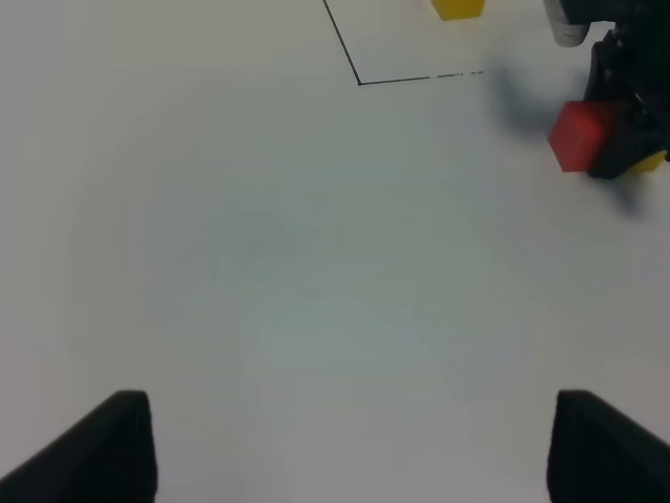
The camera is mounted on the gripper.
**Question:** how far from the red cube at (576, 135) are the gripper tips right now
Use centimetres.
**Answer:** 39.4 centimetres

